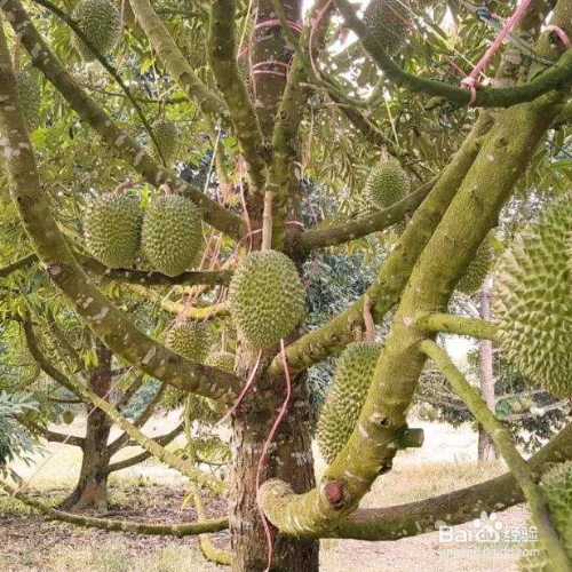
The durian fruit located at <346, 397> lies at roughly 2.34 m from the camera.
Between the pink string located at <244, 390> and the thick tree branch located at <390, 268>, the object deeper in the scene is the pink string.
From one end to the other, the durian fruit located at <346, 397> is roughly 0.28 m.
